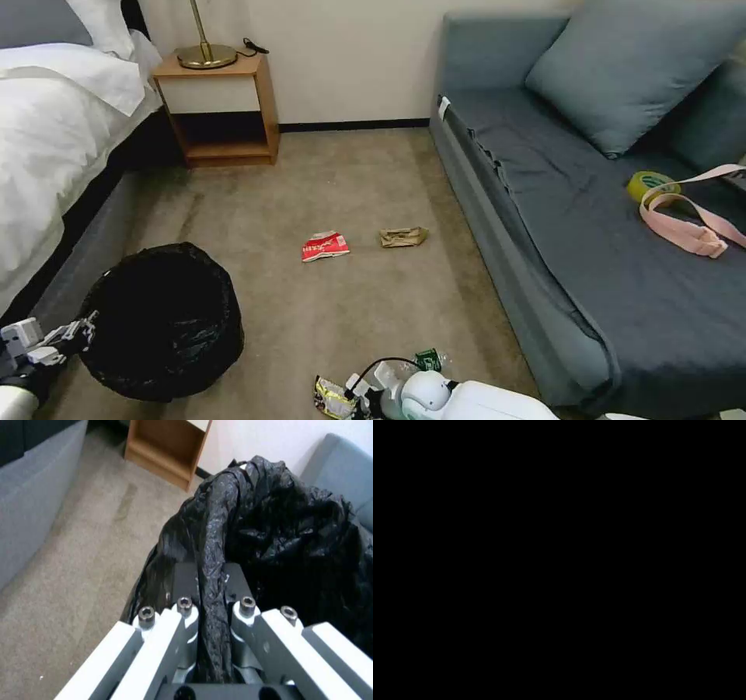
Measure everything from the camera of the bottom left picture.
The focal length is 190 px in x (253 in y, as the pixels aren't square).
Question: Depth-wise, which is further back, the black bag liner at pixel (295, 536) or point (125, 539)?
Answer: point (125, 539)

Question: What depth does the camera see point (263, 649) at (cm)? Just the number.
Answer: 6.8

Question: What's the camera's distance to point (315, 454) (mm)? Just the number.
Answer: 1360

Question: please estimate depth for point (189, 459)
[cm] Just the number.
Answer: 131.5

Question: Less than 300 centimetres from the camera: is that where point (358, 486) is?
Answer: yes

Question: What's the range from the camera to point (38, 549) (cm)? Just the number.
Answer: 49.7

